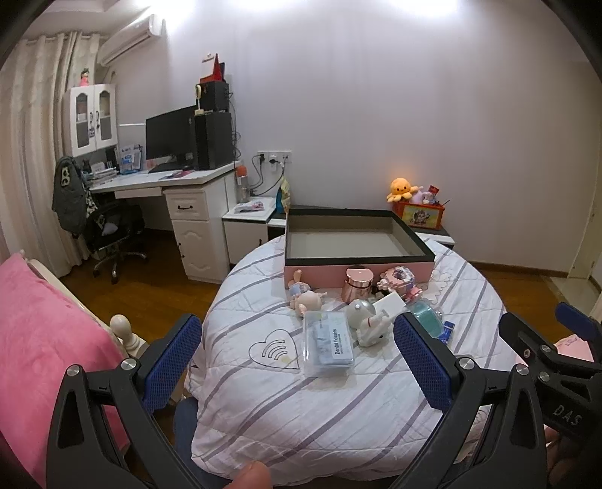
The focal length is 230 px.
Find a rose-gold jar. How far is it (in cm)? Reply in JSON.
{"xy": [358, 288], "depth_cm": 34.5}
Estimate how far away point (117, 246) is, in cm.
154.2
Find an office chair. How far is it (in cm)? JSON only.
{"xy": [113, 233], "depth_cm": 138.1}
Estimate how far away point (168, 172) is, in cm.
141.8
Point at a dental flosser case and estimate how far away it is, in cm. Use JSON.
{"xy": [327, 344], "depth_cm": 25.6}
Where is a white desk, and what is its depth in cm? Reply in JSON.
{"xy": [169, 181], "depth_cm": 117.7}
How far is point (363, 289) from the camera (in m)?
0.346
